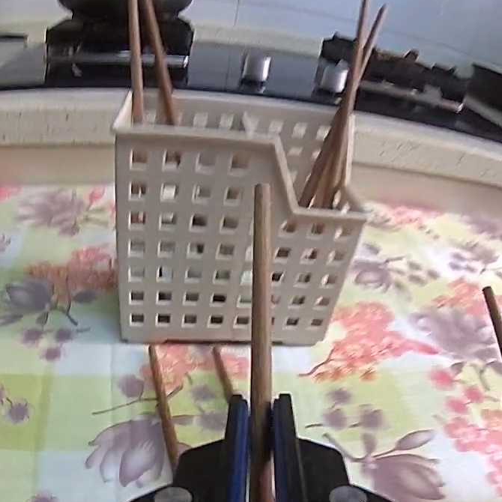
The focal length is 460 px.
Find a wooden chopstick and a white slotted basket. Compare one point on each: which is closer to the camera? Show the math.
Wooden chopstick: pixel (169, 109), depth ≈ 26.9 cm
White slotted basket: pixel (186, 180), depth ≈ 23.0 cm
Depths: 23.0 < 26.9
Closer: white slotted basket
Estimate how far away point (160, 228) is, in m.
0.25
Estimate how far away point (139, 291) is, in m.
0.27
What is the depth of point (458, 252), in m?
0.49
